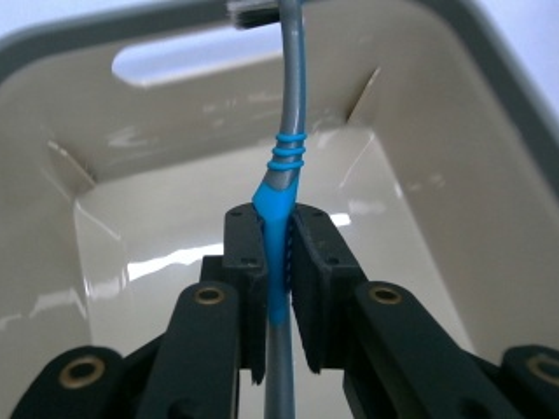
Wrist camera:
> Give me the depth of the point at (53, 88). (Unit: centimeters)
14.2 centimeters, roughly.
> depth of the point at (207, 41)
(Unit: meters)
Roughly 0.240 meters from the viewpoint.
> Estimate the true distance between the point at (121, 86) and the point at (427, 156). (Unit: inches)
5.6 inches or so.
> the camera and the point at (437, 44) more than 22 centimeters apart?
No.
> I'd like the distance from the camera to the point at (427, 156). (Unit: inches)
Approximately 7.3 inches.
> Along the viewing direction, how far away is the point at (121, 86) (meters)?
I'd say 0.157 meters.
